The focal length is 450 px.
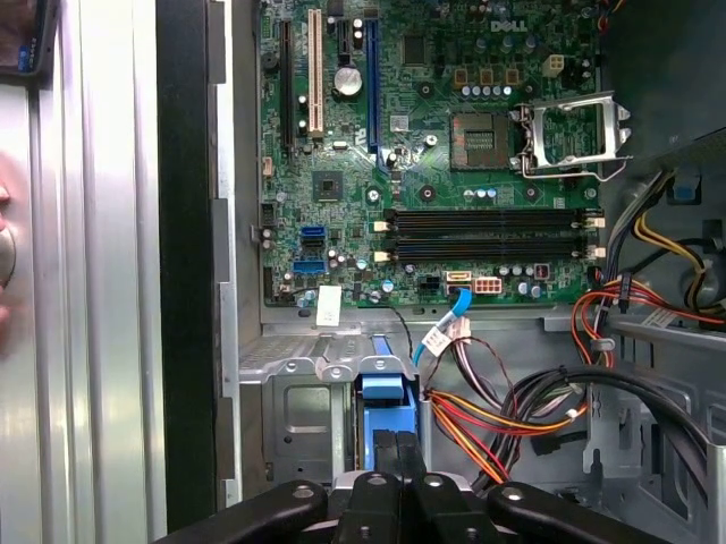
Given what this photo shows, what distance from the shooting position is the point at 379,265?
1.056 ft

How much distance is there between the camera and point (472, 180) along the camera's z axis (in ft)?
1.062

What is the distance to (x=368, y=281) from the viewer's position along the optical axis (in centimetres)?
32.2

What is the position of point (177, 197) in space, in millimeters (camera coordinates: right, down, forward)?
(-69, -30, 166)

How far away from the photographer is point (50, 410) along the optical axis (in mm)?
339

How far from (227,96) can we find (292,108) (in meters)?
0.149

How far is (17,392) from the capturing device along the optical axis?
338 mm

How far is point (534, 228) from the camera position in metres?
0.321

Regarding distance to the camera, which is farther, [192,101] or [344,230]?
[344,230]

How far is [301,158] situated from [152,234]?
12.7 centimetres

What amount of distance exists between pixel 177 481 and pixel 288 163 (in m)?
0.221

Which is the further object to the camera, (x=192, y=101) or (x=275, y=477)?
(x=275, y=477)

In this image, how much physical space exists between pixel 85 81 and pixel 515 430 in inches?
15.43

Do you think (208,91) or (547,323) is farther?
(547,323)

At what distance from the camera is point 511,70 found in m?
0.316

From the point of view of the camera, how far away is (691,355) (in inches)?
9.28

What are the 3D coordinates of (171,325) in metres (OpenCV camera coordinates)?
(-0.071, 0.018, 0.166)

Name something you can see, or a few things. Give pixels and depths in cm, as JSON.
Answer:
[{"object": "disk", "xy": [382, 394], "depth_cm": 17.8}, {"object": "motherboard", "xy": [454, 170], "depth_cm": 32.3}]
